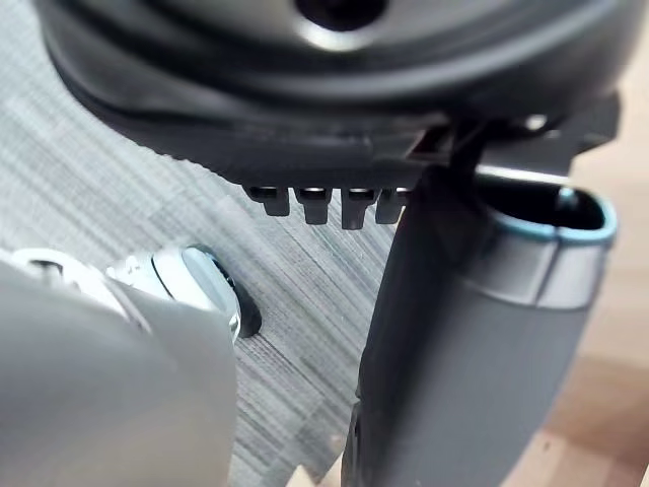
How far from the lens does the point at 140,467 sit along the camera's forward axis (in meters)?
0.141

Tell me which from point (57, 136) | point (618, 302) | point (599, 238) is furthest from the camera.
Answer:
point (57, 136)

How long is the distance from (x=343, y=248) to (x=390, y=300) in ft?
2.003

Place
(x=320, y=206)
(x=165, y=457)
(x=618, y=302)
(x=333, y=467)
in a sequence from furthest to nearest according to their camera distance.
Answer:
(x=333, y=467)
(x=618, y=302)
(x=165, y=457)
(x=320, y=206)

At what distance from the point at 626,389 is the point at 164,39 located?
63.9 cm

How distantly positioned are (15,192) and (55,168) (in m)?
0.062

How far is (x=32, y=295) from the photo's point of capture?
13.2 cm

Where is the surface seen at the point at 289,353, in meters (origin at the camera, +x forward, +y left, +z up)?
(0.610, 0.097, -0.191)

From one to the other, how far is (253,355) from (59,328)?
18.79 inches

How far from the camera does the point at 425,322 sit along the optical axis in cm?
5.2

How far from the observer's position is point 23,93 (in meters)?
0.446

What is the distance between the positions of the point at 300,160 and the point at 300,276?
1.870ft

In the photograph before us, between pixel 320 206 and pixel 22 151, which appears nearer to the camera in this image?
pixel 320 206

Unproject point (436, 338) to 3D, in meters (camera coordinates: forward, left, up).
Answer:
(0.050, -0.016, -0.013)

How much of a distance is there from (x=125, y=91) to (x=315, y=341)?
62.2cm

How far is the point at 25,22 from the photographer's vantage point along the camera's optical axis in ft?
1.466

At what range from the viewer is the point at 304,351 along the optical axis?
0.624m

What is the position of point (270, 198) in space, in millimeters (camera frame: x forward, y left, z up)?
(117, 26, 24)

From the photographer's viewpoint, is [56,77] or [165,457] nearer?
[165,457]

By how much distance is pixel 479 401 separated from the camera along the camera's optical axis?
0.162ft

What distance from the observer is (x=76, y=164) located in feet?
1.552

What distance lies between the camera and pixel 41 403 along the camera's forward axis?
0.109 m

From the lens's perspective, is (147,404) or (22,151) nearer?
(147,404)
